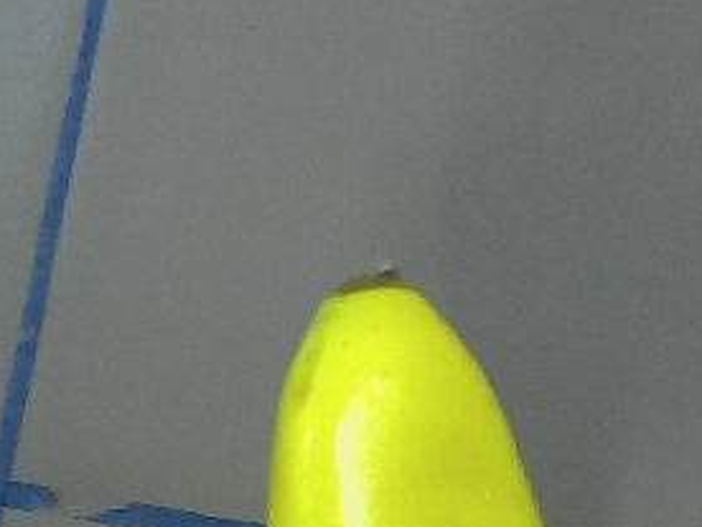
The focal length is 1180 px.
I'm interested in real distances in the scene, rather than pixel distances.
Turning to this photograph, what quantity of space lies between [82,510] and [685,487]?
21.2 centimetres

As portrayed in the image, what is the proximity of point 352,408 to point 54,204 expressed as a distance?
338 millimetres

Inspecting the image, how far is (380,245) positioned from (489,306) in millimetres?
46

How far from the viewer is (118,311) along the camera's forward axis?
1.443 feet

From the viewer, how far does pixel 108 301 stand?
1.453 ft

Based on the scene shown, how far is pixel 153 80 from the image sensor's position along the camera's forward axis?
1.524ft

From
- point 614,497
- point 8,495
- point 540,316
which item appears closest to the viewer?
point 614,497

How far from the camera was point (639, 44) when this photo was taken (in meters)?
0.389

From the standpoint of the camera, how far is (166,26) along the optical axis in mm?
470

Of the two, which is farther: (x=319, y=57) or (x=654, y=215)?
(x=319, y=57)

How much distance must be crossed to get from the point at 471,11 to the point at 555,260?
98 mm

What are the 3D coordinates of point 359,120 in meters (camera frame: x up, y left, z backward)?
(0.050, -0.003, -0.422)

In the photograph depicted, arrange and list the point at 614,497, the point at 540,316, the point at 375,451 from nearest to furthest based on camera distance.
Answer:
the point at 375,451 → the point at 614,497 → the point at 540,316

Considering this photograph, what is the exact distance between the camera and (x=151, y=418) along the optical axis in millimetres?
420

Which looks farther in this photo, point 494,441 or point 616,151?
point 616,151

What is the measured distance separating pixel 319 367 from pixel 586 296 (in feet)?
0.732

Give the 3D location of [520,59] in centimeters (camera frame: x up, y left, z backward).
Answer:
(6.8, -5.7, -40.4)

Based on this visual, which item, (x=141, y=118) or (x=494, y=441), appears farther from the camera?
(x=141, y=118)

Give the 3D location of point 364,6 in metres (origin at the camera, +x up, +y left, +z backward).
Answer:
(0.092, -0.005, -0.436)

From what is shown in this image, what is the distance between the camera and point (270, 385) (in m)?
0.405

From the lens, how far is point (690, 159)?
37.0 cm

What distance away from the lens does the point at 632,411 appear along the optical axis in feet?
1.160

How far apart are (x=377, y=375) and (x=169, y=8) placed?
0.346 meters
